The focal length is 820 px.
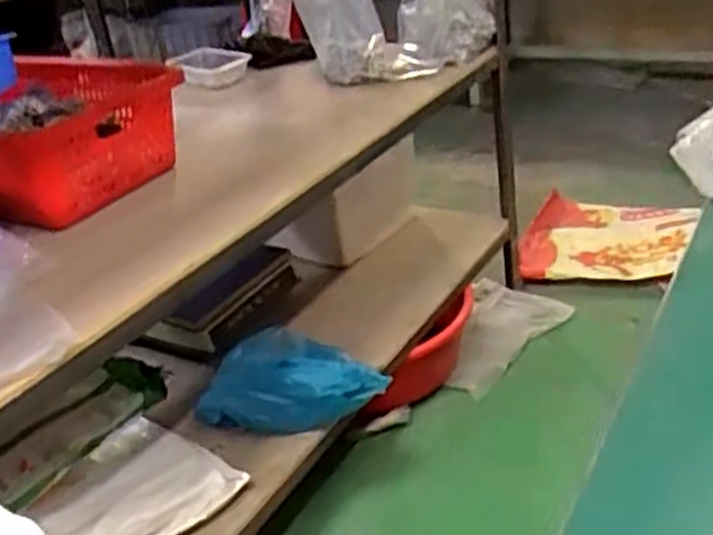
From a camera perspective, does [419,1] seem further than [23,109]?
Yes

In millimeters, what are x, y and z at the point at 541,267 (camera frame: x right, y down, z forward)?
(417, 1, 1860)

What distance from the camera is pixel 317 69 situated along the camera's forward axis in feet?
5.20

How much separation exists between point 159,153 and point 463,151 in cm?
137.6

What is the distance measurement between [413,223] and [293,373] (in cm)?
65.8

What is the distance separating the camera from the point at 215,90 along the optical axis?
1.62 metres

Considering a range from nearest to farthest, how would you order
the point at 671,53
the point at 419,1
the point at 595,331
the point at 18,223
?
the point at 18,223 → the point at 419,1 → the point at 595,331 → the point at 671,53

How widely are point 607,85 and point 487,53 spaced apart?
1373mm

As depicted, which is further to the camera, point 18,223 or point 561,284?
point 561,284

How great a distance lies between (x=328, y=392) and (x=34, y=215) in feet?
1.59

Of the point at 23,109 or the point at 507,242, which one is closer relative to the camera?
the point at 23,109

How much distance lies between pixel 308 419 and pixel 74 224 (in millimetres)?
437

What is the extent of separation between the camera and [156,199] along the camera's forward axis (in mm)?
1183

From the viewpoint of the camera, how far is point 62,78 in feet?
4.36

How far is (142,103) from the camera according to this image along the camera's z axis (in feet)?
4.04

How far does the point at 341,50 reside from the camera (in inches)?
61.00

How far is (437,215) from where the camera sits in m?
1.80

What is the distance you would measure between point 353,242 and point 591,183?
1022mm

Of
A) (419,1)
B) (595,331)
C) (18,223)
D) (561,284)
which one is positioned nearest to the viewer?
(18,223)

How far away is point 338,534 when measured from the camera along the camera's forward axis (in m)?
1.33

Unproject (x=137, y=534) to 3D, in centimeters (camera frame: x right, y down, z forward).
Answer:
(-28.3, 34.7, 106.3)

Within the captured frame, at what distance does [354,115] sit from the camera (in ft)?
4.88

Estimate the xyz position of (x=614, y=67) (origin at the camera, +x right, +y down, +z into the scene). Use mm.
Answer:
(852, -661, 2732)
